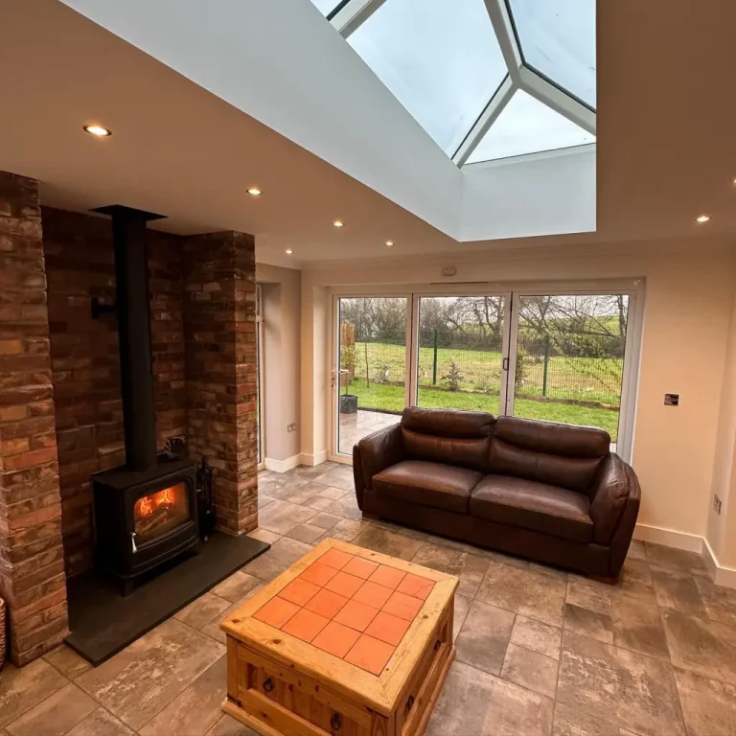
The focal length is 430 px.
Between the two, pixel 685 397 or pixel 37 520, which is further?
pixel 685 397

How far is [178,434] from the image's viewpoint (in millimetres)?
3484

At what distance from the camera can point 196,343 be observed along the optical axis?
3.38 metres

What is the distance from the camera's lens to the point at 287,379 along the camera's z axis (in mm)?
4824

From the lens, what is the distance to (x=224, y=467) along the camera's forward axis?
337cm

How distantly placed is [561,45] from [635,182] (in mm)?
808

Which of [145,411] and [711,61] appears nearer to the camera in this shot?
[711,61]

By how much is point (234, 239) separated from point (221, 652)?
2.60m

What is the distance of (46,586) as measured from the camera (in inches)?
86.4

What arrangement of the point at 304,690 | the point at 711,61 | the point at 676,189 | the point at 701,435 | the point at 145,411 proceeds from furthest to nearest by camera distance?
the point at 701,435, the point at 145,411, the point at 676,189, the point at 304,690, the point at 711,61

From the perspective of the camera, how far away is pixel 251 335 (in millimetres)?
3334

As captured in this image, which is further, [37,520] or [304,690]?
[37,520]

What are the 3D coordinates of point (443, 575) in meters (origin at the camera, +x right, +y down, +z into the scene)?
(0.39, 1.08, 2.22)

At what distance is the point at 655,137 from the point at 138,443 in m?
3.02

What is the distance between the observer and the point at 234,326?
319 cm

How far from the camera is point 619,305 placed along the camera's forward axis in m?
3.61

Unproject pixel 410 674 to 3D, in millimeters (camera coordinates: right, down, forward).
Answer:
(160, 1152, 1611)

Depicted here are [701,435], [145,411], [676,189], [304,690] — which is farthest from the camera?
[701,435]

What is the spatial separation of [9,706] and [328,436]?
359 cm

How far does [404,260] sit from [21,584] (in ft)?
12.0

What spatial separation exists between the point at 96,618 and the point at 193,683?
796 mm

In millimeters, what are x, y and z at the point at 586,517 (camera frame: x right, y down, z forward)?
(1499, 1020, 2932)

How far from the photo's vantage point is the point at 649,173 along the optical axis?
1760mm
